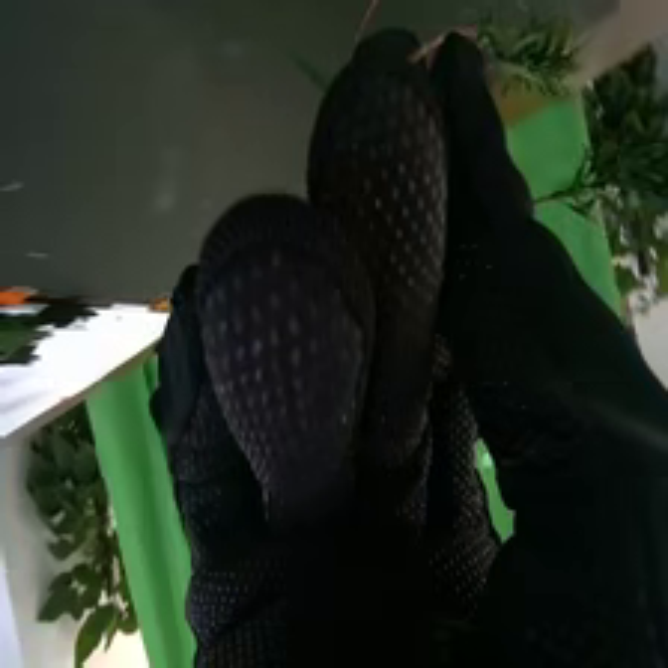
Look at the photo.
### delta depth pixel (99,499) vs pixel (171,577)? Round it. Don't use digits.
Five feet.

### delta depth pixel (82,499) vs pixel (19,284)? Round it. Don't use digits.
Eight feet.

### delta depth pixel (147,585) vs pixel (25,287)? Round it. Don't use digits.
Four feet.

### quick q: pixel (108,314) under 0.63 feet from the cam?
No.

### Quick check: how far is pixel (25,287) from pixel (99,499)? Round it. Don't use digits.
Ten feet.

